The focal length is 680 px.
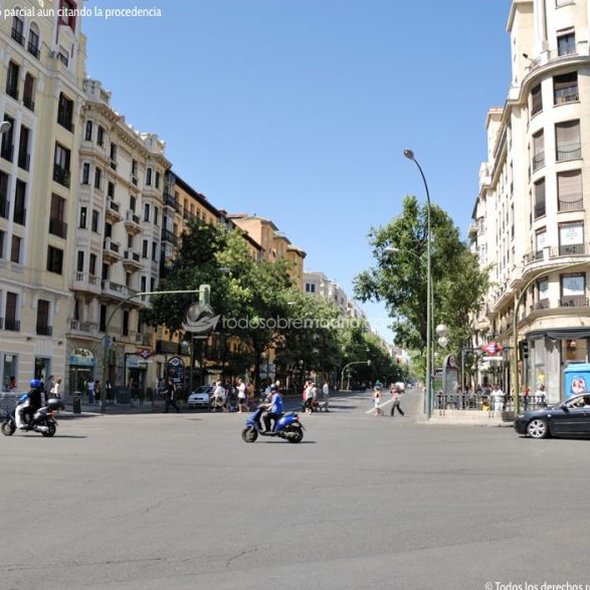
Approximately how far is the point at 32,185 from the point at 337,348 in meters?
38.3

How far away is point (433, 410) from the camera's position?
31872 mm

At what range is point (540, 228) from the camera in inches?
1616

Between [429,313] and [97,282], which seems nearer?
[429,313]

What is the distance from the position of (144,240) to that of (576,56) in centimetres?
3450

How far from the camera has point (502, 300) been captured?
5218 centimetres

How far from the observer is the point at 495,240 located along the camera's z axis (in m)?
61.4

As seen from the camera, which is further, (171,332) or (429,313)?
(171,332)

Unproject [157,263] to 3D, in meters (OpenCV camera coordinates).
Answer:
(-11.78, -2.66, 58.19)

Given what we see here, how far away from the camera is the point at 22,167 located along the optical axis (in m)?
37.8

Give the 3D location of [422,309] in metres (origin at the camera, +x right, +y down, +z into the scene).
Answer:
(8.93, 0.99, 47.54)

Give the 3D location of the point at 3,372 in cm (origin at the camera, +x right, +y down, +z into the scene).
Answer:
(-1522, 404, 3552)

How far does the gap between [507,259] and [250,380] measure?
29775 mm

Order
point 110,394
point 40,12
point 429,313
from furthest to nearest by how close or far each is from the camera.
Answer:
point 110,394, point 40,12, point 429,313

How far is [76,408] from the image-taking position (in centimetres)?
3114

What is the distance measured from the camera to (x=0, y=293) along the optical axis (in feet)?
116

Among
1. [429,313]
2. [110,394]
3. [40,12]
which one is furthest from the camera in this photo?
[110,394]

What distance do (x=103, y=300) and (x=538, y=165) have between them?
1206 inches

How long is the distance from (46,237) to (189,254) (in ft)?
46.0

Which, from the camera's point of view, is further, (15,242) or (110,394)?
(110,394)

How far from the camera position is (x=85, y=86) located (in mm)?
46616

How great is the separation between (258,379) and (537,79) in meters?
32.1

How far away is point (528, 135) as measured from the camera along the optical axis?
43631mm
